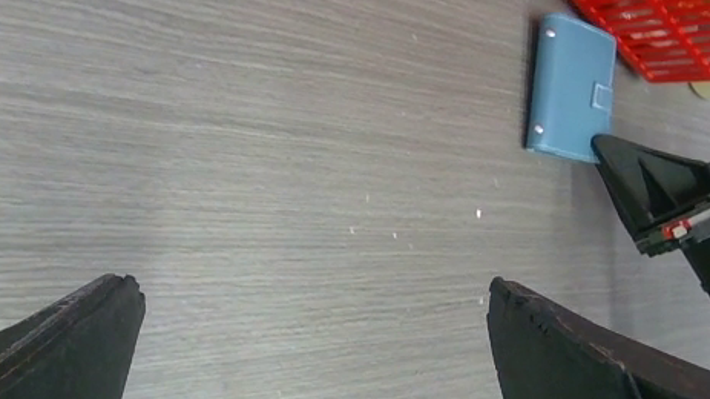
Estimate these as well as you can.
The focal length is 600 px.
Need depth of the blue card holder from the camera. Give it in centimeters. 45.8 cm or so.
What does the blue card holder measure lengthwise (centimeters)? That's around 10.5 cm.
